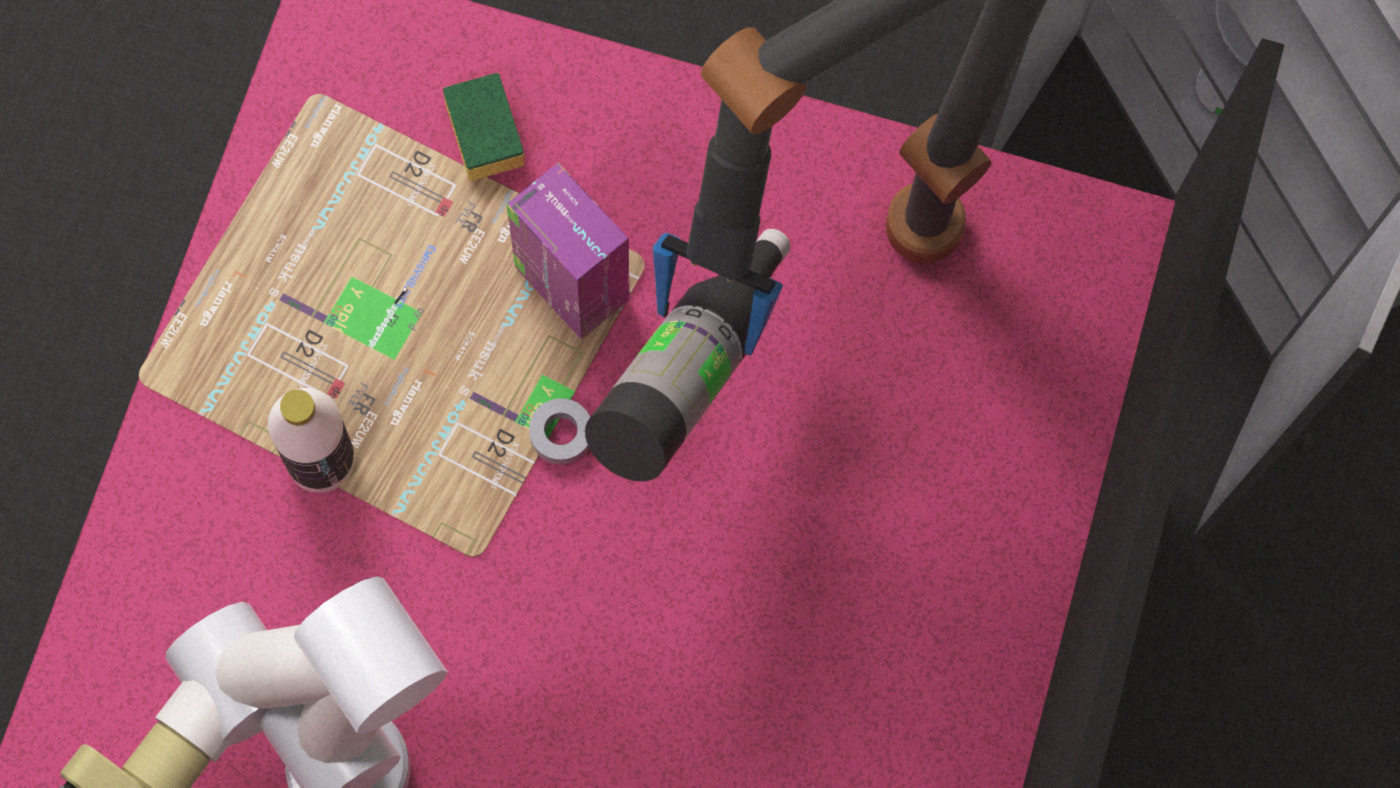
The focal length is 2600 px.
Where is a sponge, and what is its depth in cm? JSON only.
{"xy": [484, 126], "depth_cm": 253.1}
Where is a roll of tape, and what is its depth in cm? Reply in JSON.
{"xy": [551, 414], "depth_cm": 246.8}
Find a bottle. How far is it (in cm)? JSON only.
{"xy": [678, 372], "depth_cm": 220.4}
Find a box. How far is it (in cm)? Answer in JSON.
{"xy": [569, 250], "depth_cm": 235.1}
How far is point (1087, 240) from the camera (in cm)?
255.4
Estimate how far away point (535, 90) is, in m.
2.59
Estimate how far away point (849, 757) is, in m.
2.40
